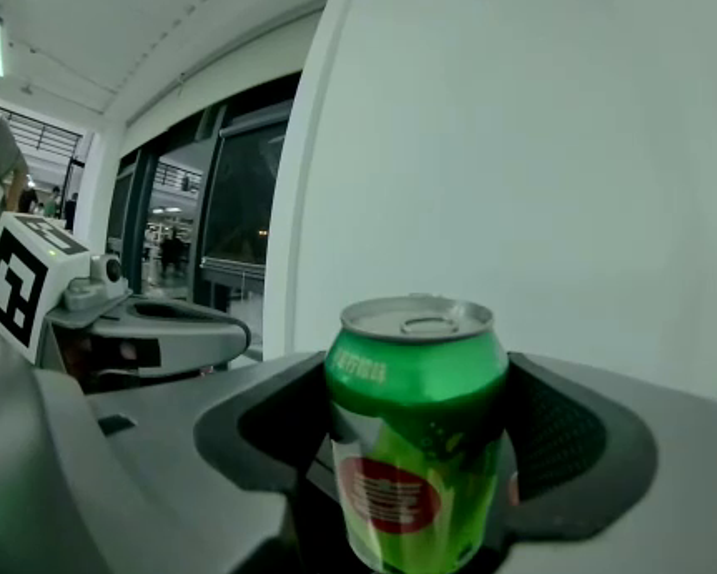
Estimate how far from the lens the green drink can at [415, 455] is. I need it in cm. 7.1 centimetres.
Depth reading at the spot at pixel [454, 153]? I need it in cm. 49.4 centimetres.
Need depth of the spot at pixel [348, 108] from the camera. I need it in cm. 63.0 centimetres.
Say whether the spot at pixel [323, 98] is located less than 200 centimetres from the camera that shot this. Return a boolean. True
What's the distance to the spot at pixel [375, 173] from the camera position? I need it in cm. 59.9 centimetres.
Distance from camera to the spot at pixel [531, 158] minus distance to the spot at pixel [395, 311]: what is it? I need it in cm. 32.0 centimetres.
